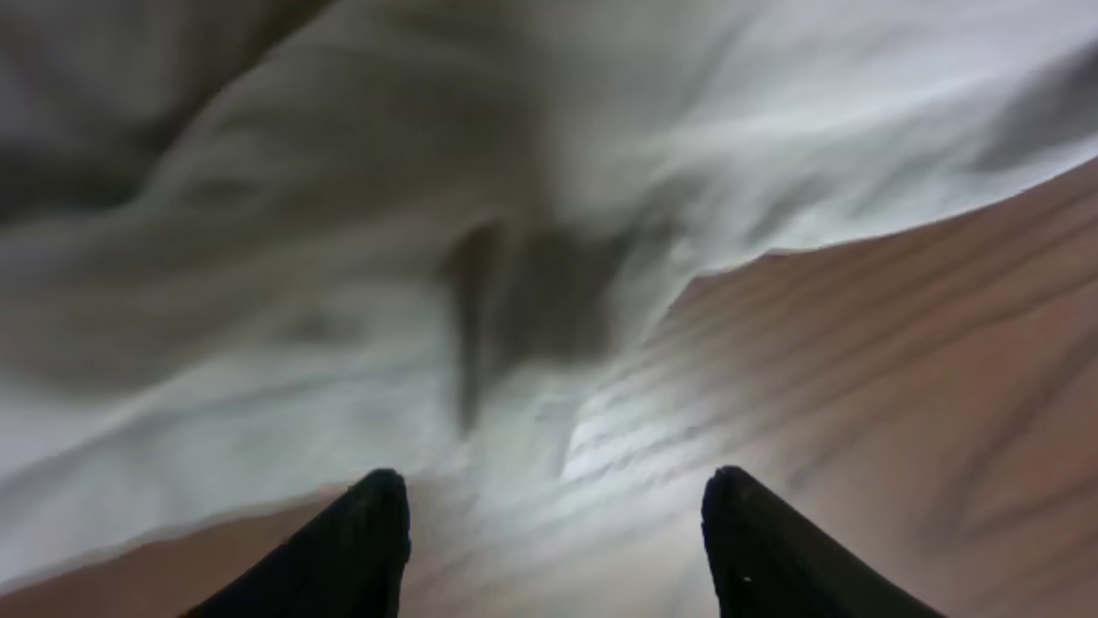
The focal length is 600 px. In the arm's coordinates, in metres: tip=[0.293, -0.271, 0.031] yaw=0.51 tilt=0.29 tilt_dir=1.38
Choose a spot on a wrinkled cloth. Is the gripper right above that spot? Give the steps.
Wrinkled cloth: at (339, 234)
Where the gripper would land: (520, 395)
Gap right in the picture ≈ -0.036 m
Gap up in the picture ≈ 0.038 m
Picture right, in the arm's axes = (cos(yaw), sin(yaw)) = (cos(0.51), sin(0.51)) = (0.873, 0.488)
Picture up, in the arm's axes = (-sin(yaw), cos(yaw)) = (-0.488, 0.873)
Move = gap right × picture right + gap up × picture up = -0.036 × (0.873, 0.488) + 0.038 × (-0.488, 0.873) = (-0.050, 0.016) m
Target = tip + move = (0.293, -0.271) + (-0.050, 0.016) = (0.243, -0.255) m
Length of the move = √((-0.050)² + 0.016²) = 0.052 m
Lined up (within 0.02 m)? 0.052 ≥ 0.02, so no
